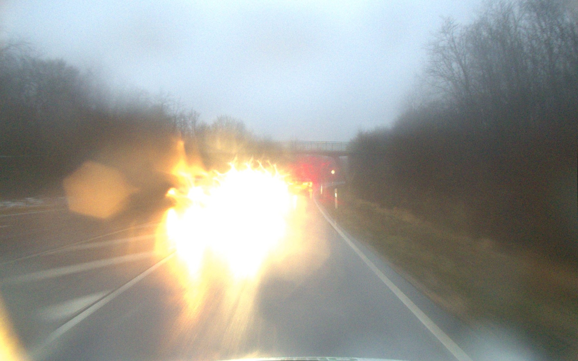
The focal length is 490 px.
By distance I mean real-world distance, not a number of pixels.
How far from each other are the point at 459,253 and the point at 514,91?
19.3 metres

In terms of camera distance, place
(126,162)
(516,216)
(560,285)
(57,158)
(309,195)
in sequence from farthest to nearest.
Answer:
1. (126,162)
2. (309,195)
3. (57,158)
4. (516,216)
5. (560,285)

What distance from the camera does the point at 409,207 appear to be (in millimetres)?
28578

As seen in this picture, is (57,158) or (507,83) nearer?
(507,83)

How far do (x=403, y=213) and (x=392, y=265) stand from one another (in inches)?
593

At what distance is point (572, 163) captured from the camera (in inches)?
468

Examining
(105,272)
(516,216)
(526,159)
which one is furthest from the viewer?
(526,159)

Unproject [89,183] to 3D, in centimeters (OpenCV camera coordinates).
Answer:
(-1382, 40, 3291)

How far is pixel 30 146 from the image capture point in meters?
29.4

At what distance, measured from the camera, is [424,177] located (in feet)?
85.4

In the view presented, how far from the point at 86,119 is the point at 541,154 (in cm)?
3106

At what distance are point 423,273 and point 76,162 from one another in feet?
106

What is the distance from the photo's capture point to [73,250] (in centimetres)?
1053

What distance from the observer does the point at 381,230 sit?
1483 centimetres

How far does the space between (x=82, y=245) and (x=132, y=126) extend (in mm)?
33871

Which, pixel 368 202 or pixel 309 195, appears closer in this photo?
pixel 368 202

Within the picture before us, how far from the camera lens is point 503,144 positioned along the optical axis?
56.2ft

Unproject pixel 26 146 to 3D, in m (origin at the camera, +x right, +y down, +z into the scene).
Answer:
(-16.30, -1.84, 29.64)

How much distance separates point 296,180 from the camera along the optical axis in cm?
3746

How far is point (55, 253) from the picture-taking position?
10165 mm

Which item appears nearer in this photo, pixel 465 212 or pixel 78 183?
pixel 465 212

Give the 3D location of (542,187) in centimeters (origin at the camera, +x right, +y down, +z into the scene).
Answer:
(671, 26, 1310)

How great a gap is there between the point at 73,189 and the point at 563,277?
30.3m
